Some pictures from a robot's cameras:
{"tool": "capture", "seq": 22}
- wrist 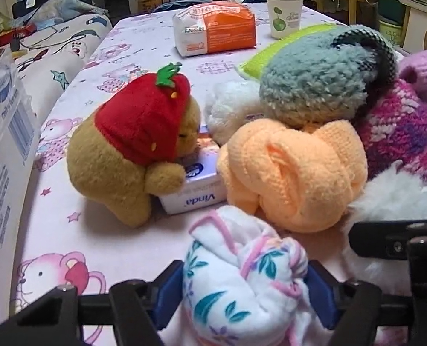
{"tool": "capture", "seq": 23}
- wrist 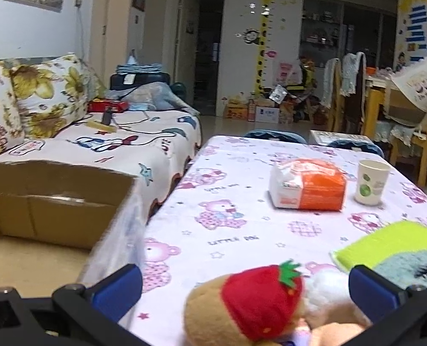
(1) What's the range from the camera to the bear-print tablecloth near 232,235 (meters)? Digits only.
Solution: 0.424
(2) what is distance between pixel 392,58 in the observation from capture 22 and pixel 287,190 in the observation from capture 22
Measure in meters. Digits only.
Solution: 0.106
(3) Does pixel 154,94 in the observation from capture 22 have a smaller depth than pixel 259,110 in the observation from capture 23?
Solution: yes
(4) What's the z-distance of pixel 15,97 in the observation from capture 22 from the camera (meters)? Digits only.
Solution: 0.224
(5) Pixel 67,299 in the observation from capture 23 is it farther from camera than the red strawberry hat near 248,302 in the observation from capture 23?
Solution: no
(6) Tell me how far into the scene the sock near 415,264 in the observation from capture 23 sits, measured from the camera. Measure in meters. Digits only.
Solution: 0.194
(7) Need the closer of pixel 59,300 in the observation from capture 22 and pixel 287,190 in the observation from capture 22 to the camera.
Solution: pixel 59,300 in the observation from capture 22
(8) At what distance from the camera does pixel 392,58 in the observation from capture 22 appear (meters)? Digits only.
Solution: 0.162
